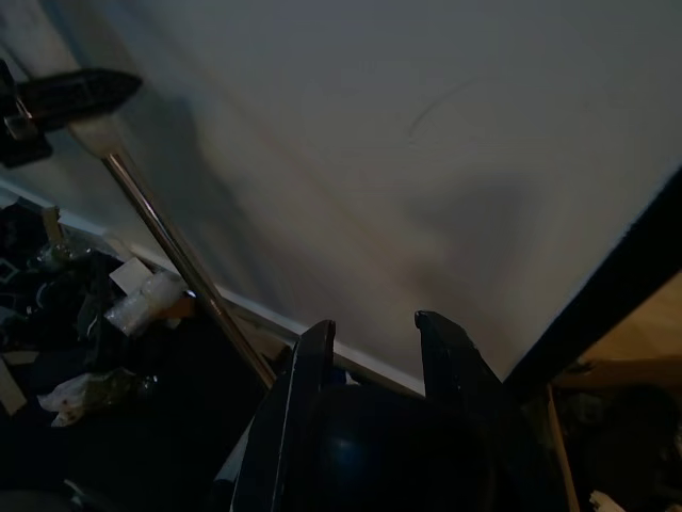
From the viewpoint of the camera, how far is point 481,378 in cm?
8.4

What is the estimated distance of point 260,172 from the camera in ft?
1.41

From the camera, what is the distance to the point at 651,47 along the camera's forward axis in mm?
200

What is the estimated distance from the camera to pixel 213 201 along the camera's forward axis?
52.5 centimetres

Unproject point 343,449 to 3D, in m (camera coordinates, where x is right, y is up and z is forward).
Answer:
(0.001, -0.030, 0.066)

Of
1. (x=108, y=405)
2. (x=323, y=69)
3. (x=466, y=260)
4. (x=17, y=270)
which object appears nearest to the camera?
(x=323, y=69)

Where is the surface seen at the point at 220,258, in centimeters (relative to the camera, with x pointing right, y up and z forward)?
(-18.3, -1.3, 66.9)

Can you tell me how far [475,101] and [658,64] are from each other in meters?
0.09

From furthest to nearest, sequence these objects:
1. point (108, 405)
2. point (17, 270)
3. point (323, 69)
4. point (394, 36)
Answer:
1. point (17, 270)
2. point (108, 405)
3. point (323, 69)
4. point (394, 36)

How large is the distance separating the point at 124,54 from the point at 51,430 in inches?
27.43

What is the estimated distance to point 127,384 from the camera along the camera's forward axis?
0.78 meters

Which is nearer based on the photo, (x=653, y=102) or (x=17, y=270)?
(x=653, y=102)

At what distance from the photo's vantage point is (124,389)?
30.45 inches

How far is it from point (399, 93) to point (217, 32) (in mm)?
144

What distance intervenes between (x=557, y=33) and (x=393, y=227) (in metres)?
0.21

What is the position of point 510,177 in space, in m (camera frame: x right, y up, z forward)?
(0.116, 0.049, 0.292)

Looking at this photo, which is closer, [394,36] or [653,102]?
[653,102]

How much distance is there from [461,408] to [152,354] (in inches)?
32.53

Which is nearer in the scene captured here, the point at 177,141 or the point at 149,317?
the point at 177,141

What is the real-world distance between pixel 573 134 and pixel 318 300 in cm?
41.8

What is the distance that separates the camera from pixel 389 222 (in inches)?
15.48

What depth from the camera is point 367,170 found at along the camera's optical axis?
35.4cm

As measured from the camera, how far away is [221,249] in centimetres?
63.6
